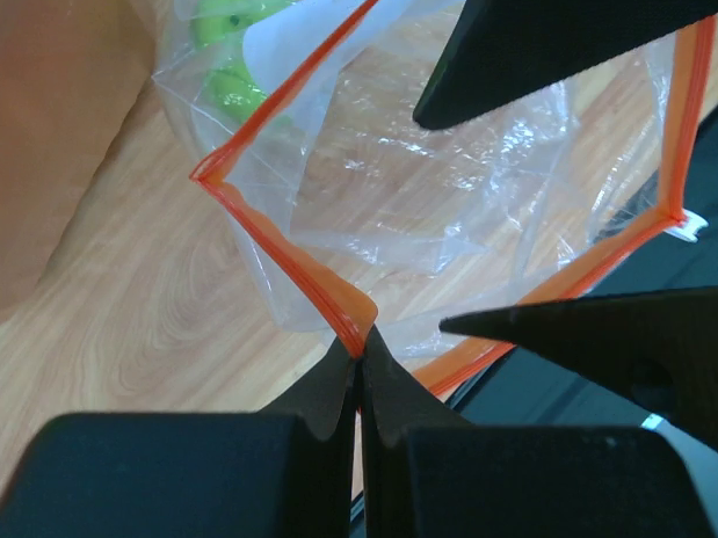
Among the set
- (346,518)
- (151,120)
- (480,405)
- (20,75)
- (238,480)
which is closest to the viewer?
(238,480)

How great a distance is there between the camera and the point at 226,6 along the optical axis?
0.832 feet

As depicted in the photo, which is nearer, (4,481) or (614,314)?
(614,314)

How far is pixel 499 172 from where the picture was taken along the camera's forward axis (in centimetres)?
29.7

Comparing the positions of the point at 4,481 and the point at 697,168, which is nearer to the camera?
the point at 4,481

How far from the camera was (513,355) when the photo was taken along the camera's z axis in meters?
0.313

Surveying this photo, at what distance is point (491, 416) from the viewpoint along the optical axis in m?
0.314

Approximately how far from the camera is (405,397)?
0.085 metres

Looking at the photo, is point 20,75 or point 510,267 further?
point 510,267

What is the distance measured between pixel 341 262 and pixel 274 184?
6.3 centimetres

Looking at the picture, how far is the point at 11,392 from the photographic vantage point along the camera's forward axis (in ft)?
0.874

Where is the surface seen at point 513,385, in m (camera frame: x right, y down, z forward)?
(0.108, 0.081, 0.314)

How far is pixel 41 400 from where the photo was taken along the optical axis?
270 mm

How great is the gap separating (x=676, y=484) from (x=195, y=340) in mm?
279

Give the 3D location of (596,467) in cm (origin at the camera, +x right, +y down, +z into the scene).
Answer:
(1.6, 1.4, 3.0)

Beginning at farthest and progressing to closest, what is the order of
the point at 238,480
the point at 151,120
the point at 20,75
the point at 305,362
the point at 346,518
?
the point at 305,362 → the point at 151,120 → the point at 20,75 → the point at 346,518 → the point at 238,480

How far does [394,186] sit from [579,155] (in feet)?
0.427

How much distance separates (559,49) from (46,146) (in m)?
0.175

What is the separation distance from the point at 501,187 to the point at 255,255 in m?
0.165

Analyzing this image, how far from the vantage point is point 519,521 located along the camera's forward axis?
0.028 m

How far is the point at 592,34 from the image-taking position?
0.344 feet

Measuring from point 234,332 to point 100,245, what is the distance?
0.093 meters

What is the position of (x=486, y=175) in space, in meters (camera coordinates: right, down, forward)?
(0.084, -0.061, 0.295)
